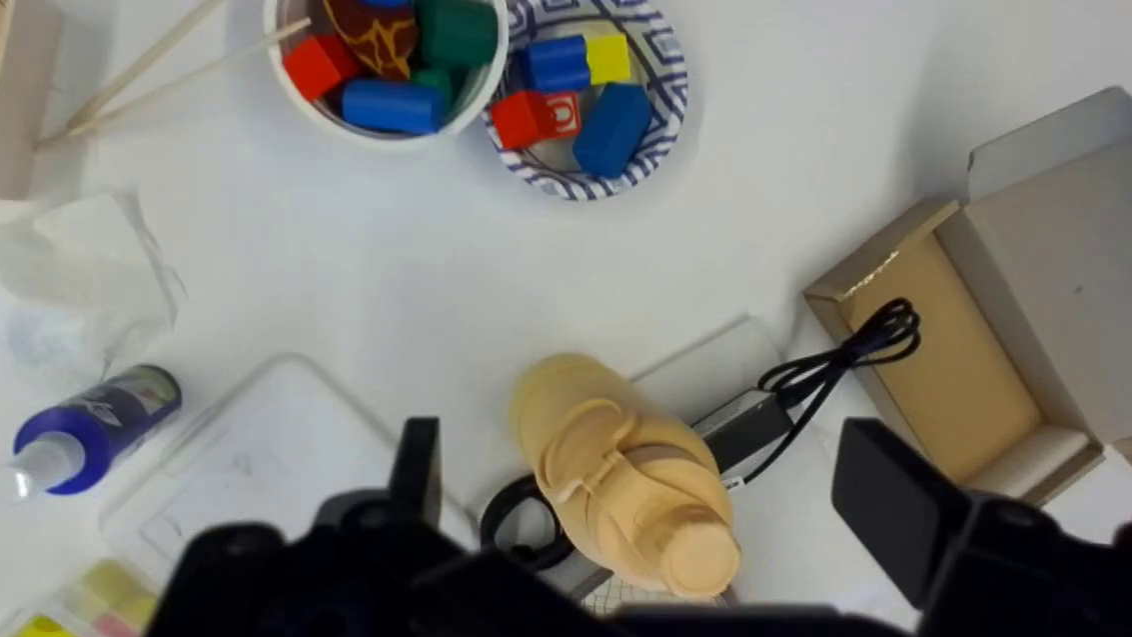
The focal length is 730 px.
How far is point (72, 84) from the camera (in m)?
0.51
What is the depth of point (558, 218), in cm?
56.0
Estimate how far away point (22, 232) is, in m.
0.51
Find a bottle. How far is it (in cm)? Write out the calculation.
Pixel: (77, 436)
Opposite edges: (67, 399), (104, 475)
Size in pixels = √((104 - 67)² + (475 - 399)²) = 85 px
Real size ≈ 4.9 cm
Depth = focal length · real size / size in pixels = 730 · 4.9 / 85 = 42.1 cm
